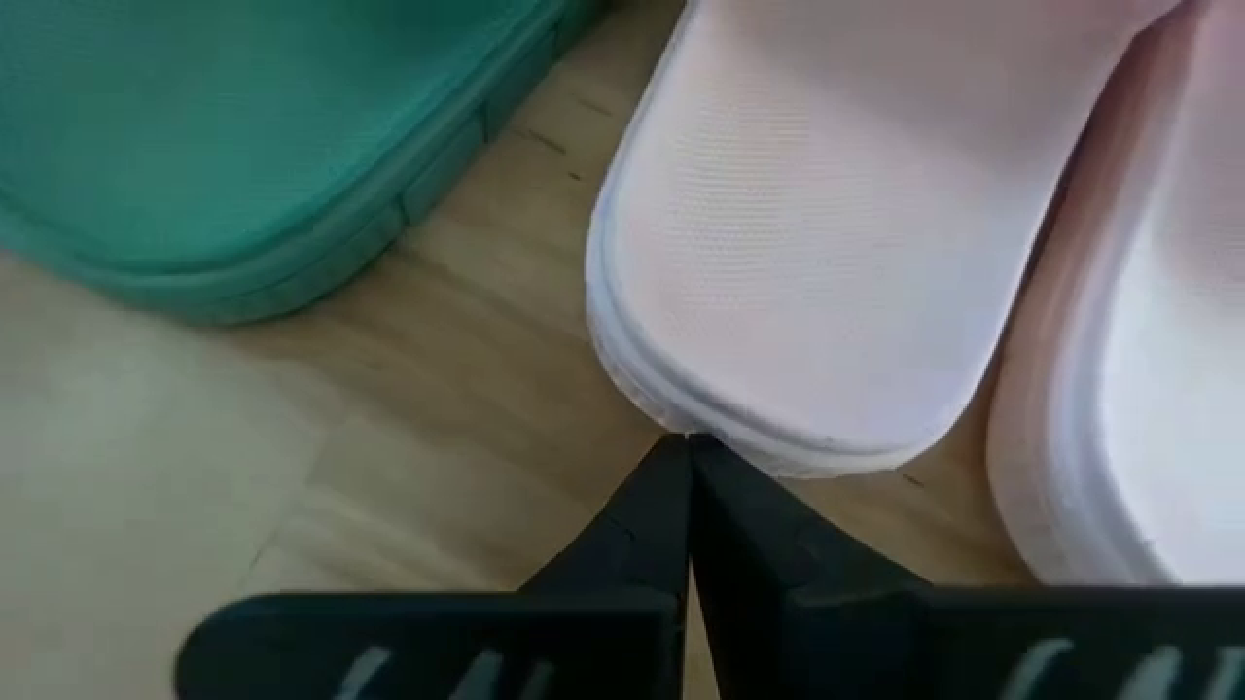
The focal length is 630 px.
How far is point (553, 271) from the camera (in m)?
0.139
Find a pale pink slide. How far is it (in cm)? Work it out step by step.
Location: (853, 133)
Endpoints: (653, 76), (1024, 266)
Apparent span = √((1024 − 653)² + (266 − 76)²) = 417 px
Physical span ≈ 7.7 cm
Depth = focal length × physical span / apparent span = 630 × 7.7 / 417 = 11.6 cm
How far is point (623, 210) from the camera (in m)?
0.105
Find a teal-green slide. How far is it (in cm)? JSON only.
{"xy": [240, 133], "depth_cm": 10.9}
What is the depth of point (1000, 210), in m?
0.119
